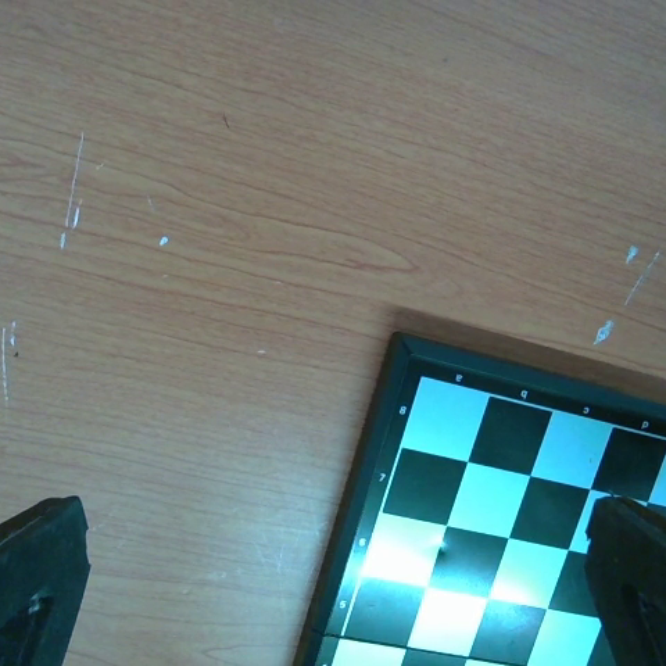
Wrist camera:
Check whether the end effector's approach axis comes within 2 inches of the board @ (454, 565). no
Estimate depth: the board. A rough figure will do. about 10 inches
